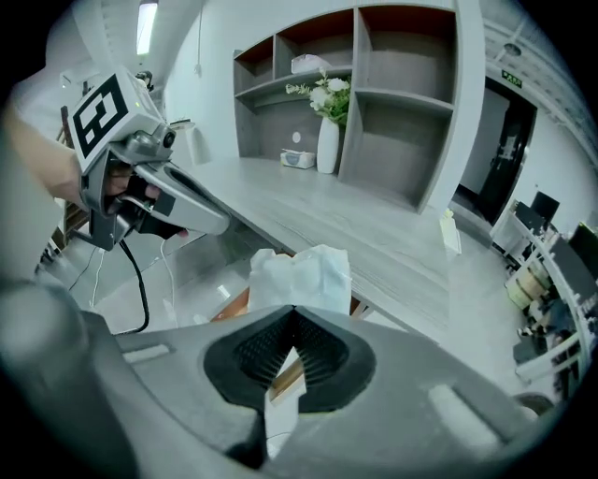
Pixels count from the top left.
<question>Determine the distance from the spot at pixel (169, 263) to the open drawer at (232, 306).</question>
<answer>They're about 84.3 cm apart.</answer>
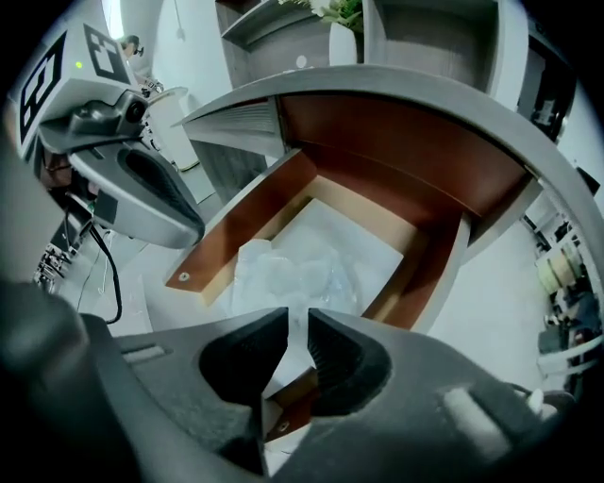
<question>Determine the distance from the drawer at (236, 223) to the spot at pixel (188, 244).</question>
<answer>They're about 6.5 cm apart.</answer>
